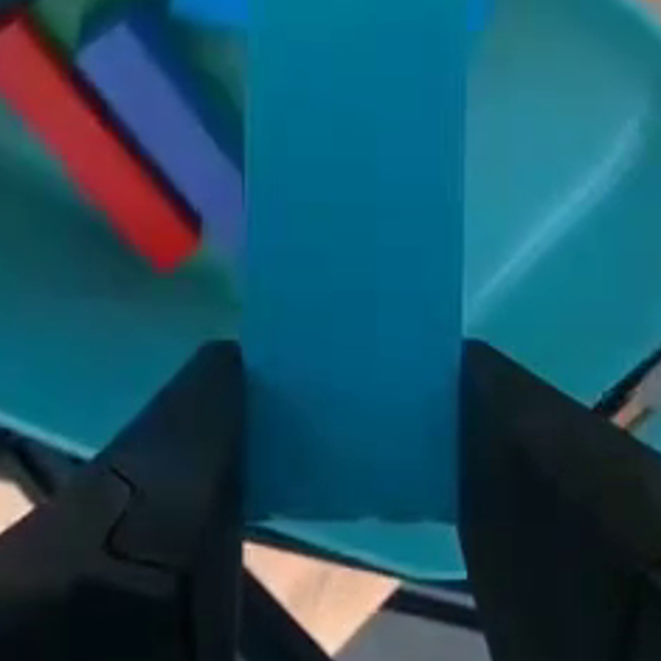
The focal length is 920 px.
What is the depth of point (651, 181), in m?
0.26
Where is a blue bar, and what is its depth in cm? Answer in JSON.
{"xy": [161, 116], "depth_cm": 22.2}
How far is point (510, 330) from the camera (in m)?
0.28
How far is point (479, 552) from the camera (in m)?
0.09
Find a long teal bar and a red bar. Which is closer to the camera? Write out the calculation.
Long teal bar: at (358, 139), depth: about 9.3 cm
Red bar: at (80, 139), depth: about 22.3 cm
Compare the depths: 9.3 < 22.3
Closer: long teal bar
